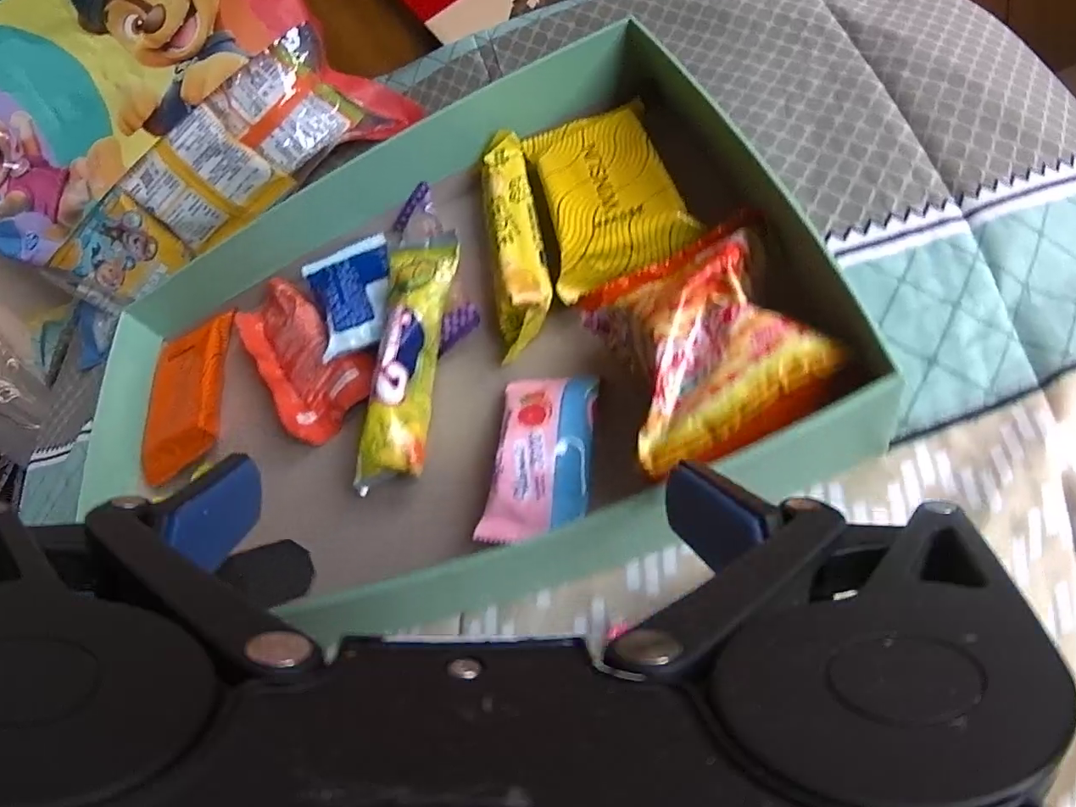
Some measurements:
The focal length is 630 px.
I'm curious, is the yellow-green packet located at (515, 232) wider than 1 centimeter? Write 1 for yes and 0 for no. 1
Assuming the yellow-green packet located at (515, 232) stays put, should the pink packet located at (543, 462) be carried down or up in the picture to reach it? up
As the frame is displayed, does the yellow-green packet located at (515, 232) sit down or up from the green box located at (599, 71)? down
